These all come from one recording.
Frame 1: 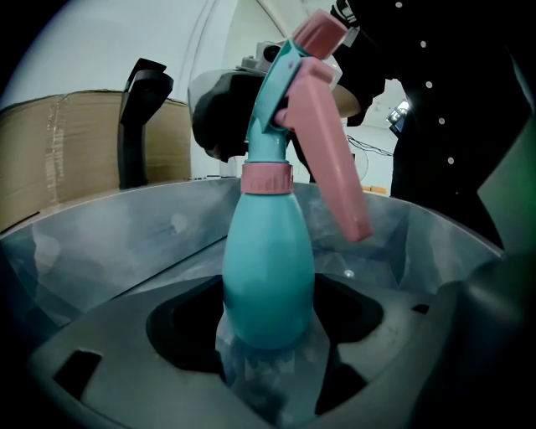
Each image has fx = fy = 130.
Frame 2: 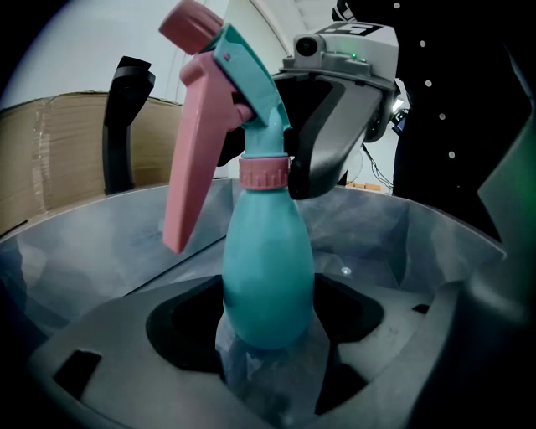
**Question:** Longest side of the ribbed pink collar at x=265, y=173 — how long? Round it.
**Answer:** Approximately 2 centimetres.

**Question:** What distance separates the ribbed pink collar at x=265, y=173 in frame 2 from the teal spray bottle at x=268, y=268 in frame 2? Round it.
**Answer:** Approximately 4 centimetres.

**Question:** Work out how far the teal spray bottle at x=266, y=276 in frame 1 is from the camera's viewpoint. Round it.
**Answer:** Approximately 5 centimetres.

